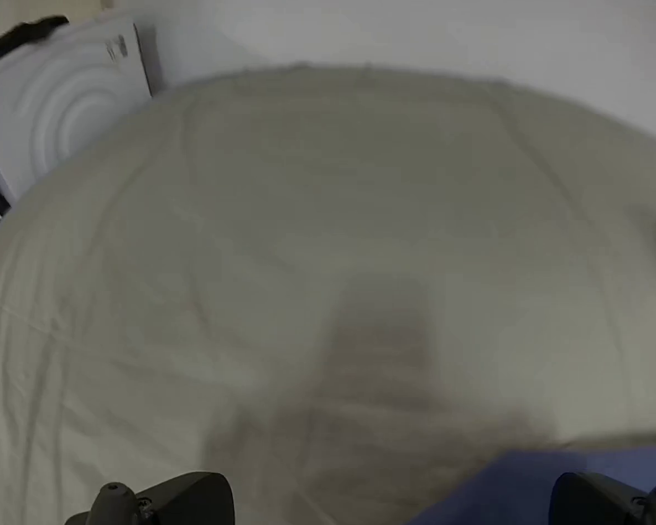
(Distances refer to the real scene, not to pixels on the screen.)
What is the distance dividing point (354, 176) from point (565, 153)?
0.252 meters

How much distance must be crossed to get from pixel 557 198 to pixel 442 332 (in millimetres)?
173

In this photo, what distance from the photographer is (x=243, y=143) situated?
29.4cm

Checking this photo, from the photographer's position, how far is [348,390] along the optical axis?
123 millimetres

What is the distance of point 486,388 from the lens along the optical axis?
0.370 ft

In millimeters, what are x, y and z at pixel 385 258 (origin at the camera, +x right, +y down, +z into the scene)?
(30, -2, 168)

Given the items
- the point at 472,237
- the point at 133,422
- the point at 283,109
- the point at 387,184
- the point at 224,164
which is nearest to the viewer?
the point at 133,422

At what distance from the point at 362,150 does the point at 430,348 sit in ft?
0.607

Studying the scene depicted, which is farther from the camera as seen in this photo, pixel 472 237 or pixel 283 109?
pixel 283 109

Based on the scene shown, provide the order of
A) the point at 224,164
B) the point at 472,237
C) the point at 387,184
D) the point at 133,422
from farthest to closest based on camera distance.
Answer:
the point at 224,164
the point at 387,184
the point at 472,237
the point at 133,422

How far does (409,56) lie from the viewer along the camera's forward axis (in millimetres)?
744

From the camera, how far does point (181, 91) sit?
2.105 ft

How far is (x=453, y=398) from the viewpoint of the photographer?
0.113 meters

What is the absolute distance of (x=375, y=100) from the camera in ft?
1.194

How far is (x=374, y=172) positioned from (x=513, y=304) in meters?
0.138

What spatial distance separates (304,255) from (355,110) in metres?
0.236

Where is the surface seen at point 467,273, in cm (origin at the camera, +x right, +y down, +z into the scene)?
(7.4, 0.4, 15.7)

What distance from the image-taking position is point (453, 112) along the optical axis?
13.03 inches

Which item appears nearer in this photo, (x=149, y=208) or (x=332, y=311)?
(x=332, y=311)

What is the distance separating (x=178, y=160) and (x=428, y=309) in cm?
27.8

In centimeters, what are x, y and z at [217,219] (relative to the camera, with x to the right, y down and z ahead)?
(-7.4, -3.0, 20.4)

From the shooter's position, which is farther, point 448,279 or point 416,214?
point 416,214

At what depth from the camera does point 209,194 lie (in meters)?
0.228
